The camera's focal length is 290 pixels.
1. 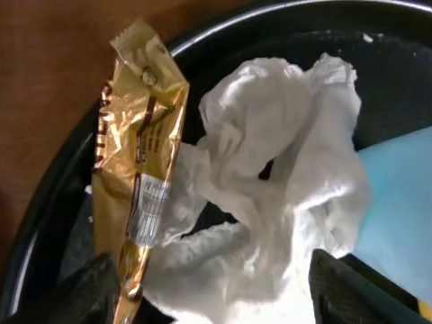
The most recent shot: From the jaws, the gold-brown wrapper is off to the left as seen in the photo.
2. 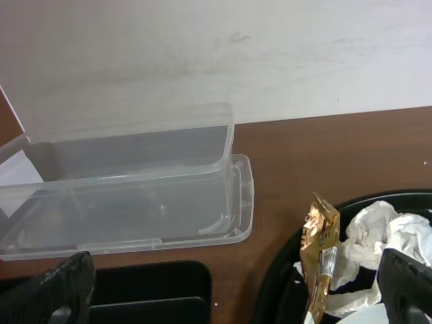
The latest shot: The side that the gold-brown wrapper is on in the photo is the right.
